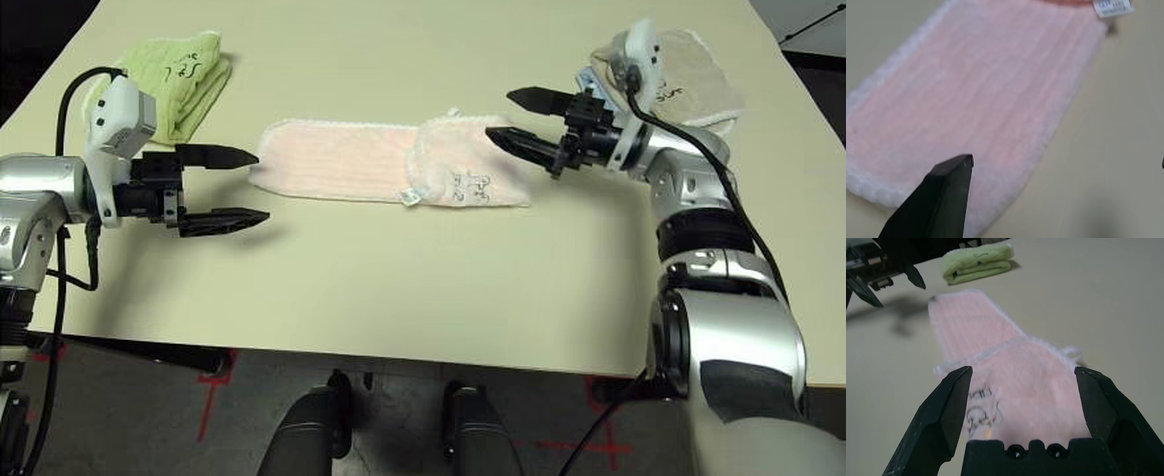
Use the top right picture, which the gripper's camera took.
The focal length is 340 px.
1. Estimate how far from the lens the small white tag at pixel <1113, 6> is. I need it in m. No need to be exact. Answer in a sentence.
The depth of the small white tag at pixel <1113, 6> is 0.25 m.
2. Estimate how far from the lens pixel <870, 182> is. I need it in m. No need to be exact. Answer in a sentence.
The depth of pixel <870, 182> is 0.17 m.
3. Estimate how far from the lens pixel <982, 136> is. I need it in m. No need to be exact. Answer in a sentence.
The depth of pixel <982, 136> is 0.19 m.
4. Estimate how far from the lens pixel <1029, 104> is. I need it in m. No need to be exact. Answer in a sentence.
The depth of pixel <1029, 104> is 0.21 m.
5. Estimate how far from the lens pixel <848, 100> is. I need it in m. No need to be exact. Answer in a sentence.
The depth of pixel <848, 100> is 0.21 m.
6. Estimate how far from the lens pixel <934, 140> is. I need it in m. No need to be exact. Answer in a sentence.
The depth of pixel <934, 140> is 0.19 m.
